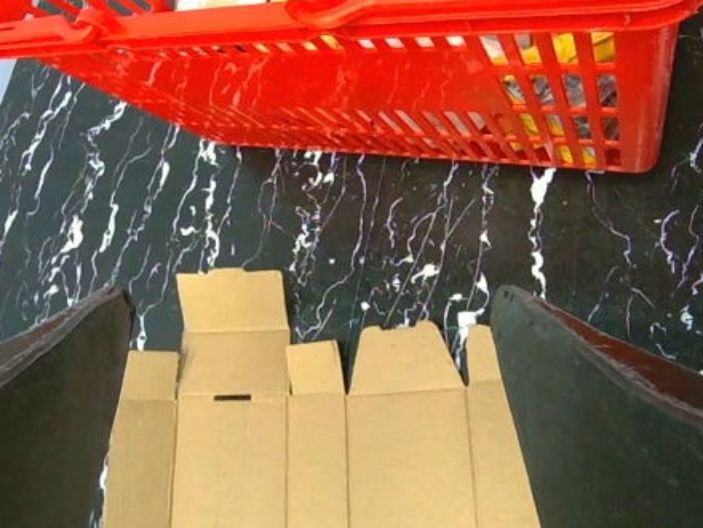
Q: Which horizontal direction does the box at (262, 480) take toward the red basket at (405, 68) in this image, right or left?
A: Right.
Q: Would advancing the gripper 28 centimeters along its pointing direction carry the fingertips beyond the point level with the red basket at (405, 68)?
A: Yes.
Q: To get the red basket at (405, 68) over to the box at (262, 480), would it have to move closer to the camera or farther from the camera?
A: Farther.
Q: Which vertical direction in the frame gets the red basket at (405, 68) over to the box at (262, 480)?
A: Down.
